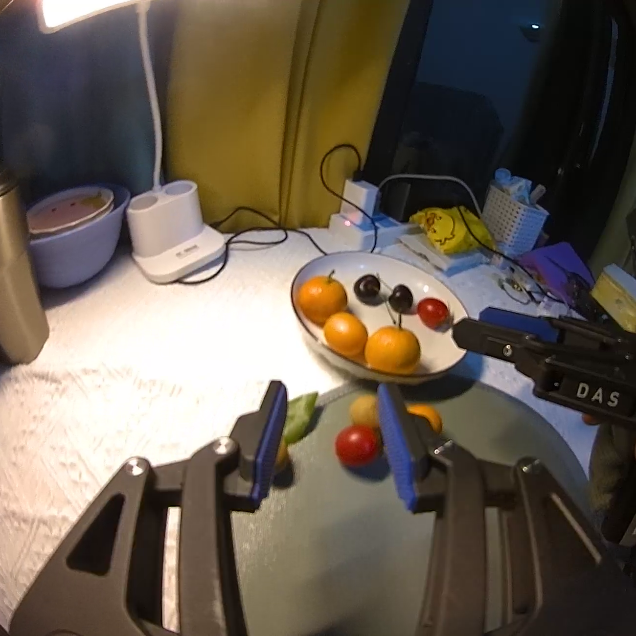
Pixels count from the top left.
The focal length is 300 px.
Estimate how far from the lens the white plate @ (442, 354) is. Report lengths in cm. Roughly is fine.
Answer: 26cm.
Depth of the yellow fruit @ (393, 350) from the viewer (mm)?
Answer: 213mm.
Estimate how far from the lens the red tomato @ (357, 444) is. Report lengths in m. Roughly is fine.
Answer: 0.17m.
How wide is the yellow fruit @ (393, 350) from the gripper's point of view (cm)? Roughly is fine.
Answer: 4cm.
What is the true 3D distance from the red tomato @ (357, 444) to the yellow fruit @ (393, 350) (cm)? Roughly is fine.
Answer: 8cm.
